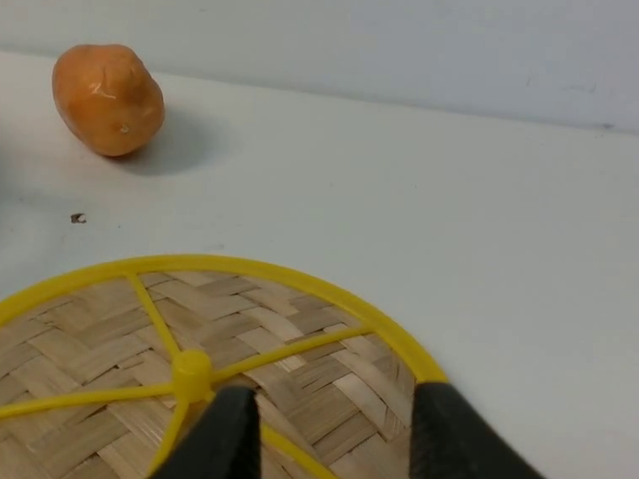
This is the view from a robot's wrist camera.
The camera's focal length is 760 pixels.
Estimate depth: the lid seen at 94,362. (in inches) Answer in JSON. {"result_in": 11.6}
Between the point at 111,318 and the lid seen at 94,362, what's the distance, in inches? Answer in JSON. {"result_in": 1.2}
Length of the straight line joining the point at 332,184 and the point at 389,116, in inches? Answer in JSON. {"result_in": 4.8}
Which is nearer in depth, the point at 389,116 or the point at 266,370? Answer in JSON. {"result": "point at 266,370"}
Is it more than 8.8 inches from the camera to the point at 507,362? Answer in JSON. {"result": true}
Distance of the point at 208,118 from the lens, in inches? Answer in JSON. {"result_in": 21.6}
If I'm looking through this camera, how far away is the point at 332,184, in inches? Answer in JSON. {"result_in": 19.2}
